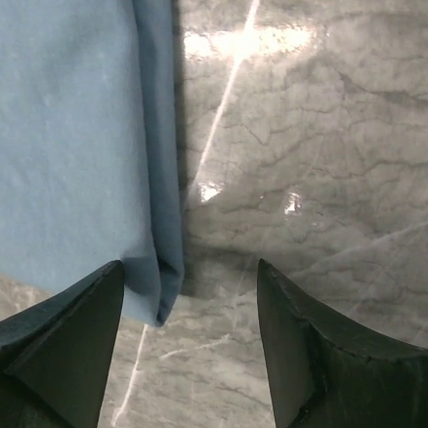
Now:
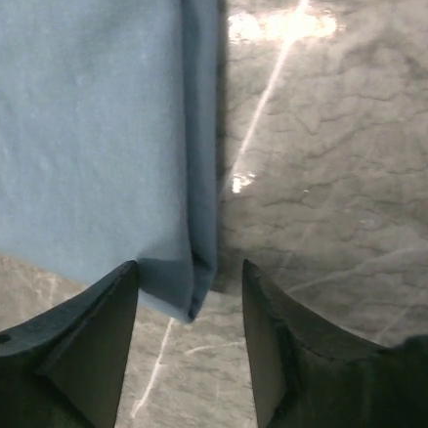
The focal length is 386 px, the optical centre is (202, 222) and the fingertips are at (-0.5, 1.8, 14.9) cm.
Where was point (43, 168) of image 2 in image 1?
[15, 184]
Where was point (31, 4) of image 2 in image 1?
out of view
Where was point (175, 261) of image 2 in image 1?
[142, 268]
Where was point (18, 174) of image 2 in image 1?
out of view
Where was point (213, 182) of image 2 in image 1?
[177, 192]
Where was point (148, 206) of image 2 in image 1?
[114, 217]
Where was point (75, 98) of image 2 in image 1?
[43, 117]
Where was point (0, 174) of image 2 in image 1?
out of view
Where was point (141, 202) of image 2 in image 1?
[107, 214]
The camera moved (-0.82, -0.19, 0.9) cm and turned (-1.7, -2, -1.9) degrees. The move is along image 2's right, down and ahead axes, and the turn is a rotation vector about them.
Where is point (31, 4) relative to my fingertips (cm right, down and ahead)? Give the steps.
Match in image 1: out of view, so can't triangulate
Depth by eye ≈ 14.1 cm
Right of the camera = (x - centre x) * depth / focal length = (31 - 202) * 14.1 / 386 = -6.2 cm
Down from the camera = (y - centre y) * depth / focal length = (4 - 222) * 14.1 / 386 = -8.0 cm
Offset = (right, down, depth) - fingertips = (-6.2, -8.0, 14.1) - (-0.5, 1.8, 14.9) = (-5.7, -9.8, -0.8) cm
If I closed now, would that point be between the fingertips? no
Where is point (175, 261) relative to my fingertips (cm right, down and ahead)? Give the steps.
Match in image 1: (142, 268)
Lens distortion: small
Without the rotation = (142, 268) rotated by (1.7, 2, 1.9) degrees = (155, 254)
Shift in x = 155 - 175 = -20 px
Pixels from centre = 155 - 202 = -47 px
Depth = (focal length * move right - pixels from centre * move ahead) / shift = (386 * (-0.82) - (-47) * 0.9) / (-20) = (-316.52 - (-42.3)) / (-20) = -274.22 / (-20) = 13.7 cm
Right of the camera = (x - centre x) * depth / focal length = (175 - 202) * 13.7 / 386 = -1.0 cm
Down from the camera = (y - centre y) * depth / focal length = (261 - 222) * 13.7 / 386 = 1.4 cm
Offset = (right, down, depth) - fingertips = (-1.0, 1.4, 13.7) - (-0.5, 1.8, 14.9) = (-0.5, -0.4, -1.2) cm
If I closed now, would that point be between the fingertips? maybe
